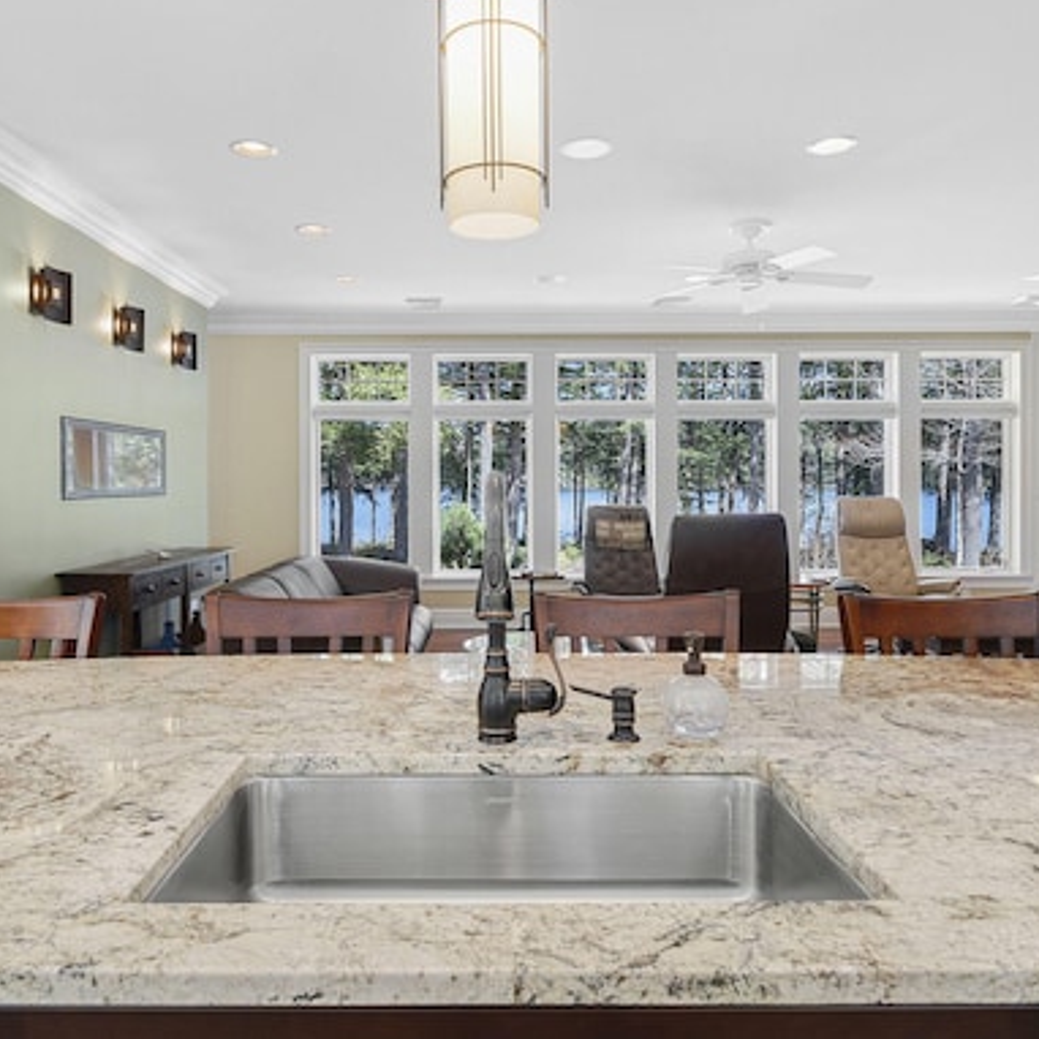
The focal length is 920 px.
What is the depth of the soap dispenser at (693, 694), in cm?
126.6
